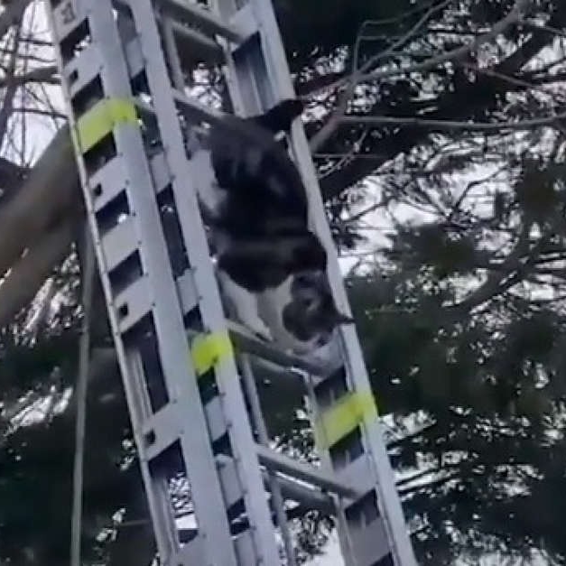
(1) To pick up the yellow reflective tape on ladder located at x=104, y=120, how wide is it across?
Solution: Looks like 0.2 feet.
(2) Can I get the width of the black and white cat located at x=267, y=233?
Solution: 0.6 feet wide.
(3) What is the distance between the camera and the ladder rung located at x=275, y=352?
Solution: That's 13.0 feet.
